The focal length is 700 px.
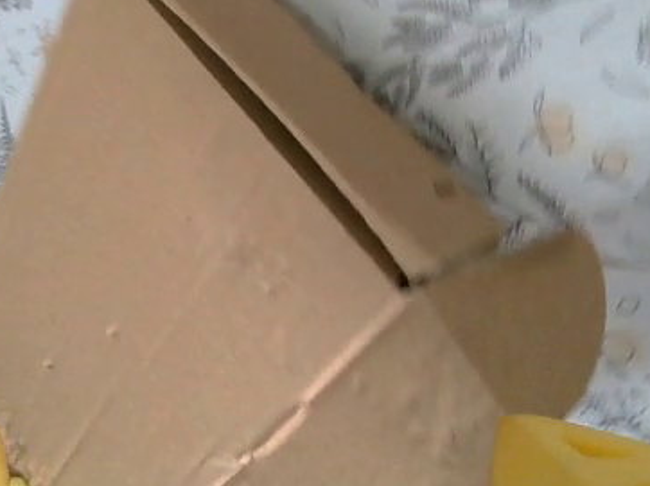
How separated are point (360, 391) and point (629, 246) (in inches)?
3.54

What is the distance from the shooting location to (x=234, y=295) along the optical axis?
0.214 meters

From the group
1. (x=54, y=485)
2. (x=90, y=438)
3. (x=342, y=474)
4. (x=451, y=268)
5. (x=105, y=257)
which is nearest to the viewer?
(x=451, y=268)

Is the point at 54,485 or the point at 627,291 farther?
the point at 54,485

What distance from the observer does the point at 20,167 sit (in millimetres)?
277

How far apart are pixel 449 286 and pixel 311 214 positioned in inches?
1.59

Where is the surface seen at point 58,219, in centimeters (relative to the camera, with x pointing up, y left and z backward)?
(0.9, 10.5, -26.7)

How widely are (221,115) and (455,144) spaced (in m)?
0.082

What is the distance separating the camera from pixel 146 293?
0.791 ft

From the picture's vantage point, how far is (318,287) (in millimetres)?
193

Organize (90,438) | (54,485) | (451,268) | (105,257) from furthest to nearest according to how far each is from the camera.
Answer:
(54,485) → (90,438) → (105,257) → (451,268)

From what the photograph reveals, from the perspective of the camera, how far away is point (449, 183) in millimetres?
210

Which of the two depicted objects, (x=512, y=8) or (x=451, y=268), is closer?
(x=451, y=268)

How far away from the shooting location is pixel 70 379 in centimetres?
28.9

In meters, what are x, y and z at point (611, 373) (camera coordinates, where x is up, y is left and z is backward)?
(-0.039, -0.085, -0.224)

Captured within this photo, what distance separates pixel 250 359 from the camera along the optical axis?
0.708 feet

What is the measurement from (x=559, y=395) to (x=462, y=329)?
0.034 meters

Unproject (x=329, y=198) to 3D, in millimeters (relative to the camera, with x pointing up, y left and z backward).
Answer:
(12, -1, -189)

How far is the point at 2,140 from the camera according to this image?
1.304 ft

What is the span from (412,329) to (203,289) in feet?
0.243

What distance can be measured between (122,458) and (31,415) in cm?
7.3

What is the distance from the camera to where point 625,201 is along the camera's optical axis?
0.212m

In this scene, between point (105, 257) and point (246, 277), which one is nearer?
point (246, 277)
